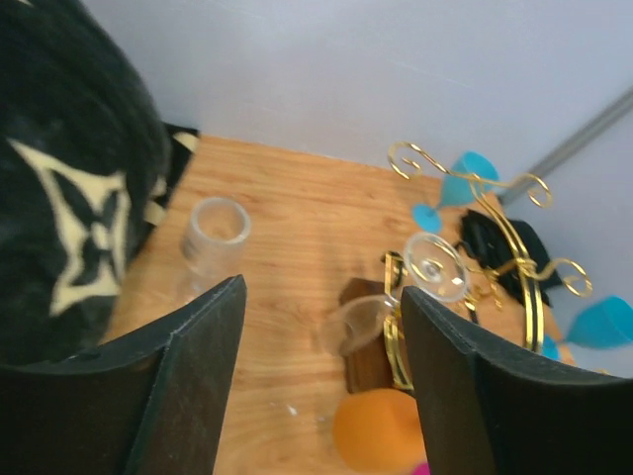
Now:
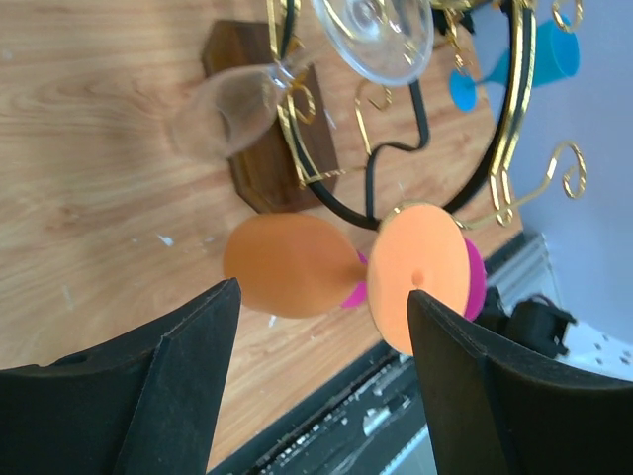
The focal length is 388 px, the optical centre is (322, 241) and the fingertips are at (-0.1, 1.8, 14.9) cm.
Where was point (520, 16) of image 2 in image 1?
[525, 283]
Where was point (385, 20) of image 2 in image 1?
[442, 273]
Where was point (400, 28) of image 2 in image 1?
[450, 276]
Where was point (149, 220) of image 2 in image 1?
[285, 392]
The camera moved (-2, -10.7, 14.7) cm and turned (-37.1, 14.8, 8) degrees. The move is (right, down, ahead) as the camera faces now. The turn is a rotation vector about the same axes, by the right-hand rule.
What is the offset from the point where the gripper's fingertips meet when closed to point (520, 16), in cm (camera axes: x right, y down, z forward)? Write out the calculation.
Same point in image 1: (525, 283)
Lens distortion: small
With the camera's turn undone = (525, 283) rotated by (37.1, -14.8, -8) degrees = (416, -8)
Disparity in x = 416 − 520 = -104 px
Pixels from centre = 416 − 322 = 94 px
Depth = (focal length × move right − pixels from centre × move ahead) / disparity = (388 × (-2) − 94 × 14.7) / (-104) = (-776 − 1381.8) / (-104) = -2157.8 / (-104) = 20.7 cm
Right of the camera ≈ 10.7 cm
Down from the camera ≈ -12.1 cm
Offset = (right, down, depth) − fingertips = (10.7, -12.1, 20.7) − (-0.1, 1.8, 14.9) = (10.8, -13.9, 5.8) cm
If I closed now, would that point be between the fingertips? no
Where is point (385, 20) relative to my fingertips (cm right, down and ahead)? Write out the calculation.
Same point in image 1: (442, 273)
Lens distortion: small
With the camera's turn undone = (442, 273) rotated by (37.1, -14.8, -8) degrees = (331, -14)
Disparity in x = 331 − 385 = -54 px
Pixels from centre = 331 − 322 = 9 px
Depth = (focal length × move right − pixels from centre × move ahead) / disparity = (388 × (-2) − 9 × 14.7) / (-54) = (-776 − 132.3) / (-54) = -908.3 / (-54) = 16.8 cm
Right of the camera = (x − centre x) × depth / focal length = (385 − 322) × 16.8 / 388 = 2.7 cm
Down from the camera = (y − centre y) × depth / focal length = (20 − 241) × 16.8 / 388 = -9.6 cm
Offset = (right, down, depth) − fingertips = (2.7, -9.6, 16.8) − (-0.1, 1.8, 14.9) = (2.8, -11.4, 1.9) cm
If I closed now, would that point be between the fingertips? no
